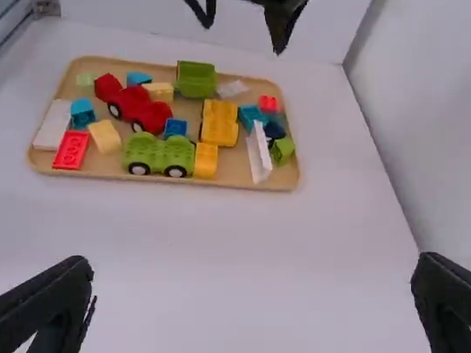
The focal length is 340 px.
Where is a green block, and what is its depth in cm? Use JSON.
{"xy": [282, 149], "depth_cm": 52.5}
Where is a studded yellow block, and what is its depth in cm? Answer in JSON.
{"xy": [161, 91], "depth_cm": 55.6}
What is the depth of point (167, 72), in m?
0.639
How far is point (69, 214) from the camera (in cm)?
40.7
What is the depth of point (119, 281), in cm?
36.8
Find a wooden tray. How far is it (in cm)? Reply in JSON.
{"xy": [235, 172], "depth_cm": 50.8}
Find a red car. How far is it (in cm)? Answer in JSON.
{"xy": [132, 105], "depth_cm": 51.2}
